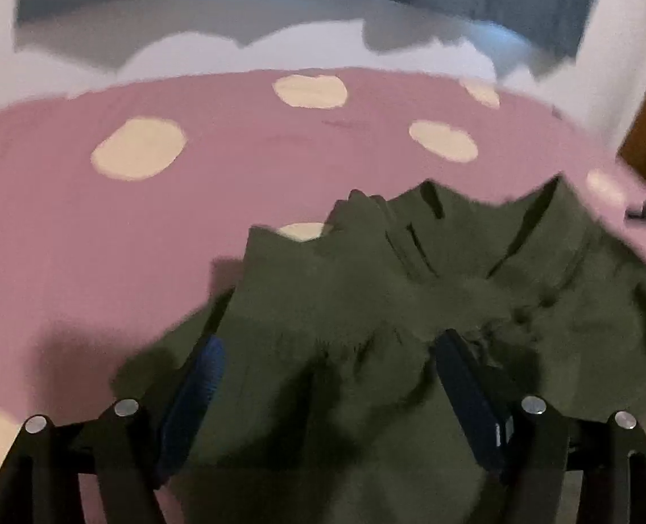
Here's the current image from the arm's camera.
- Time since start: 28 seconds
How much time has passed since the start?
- 28 seconds
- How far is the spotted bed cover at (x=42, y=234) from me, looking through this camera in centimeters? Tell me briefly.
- Close to 21.9cm.
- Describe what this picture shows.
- Black gripper fingers are spread over a rumpled dark green piece of clothing lying on pink fabric with cream spots.
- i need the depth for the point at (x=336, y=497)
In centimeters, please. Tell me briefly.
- Close to 13.8cm.
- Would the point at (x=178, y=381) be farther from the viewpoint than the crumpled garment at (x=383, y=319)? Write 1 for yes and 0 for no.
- 0
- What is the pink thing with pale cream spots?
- It is a piece of fabric spread out flat, like a bed cover.
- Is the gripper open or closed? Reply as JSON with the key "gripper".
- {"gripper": "open"}
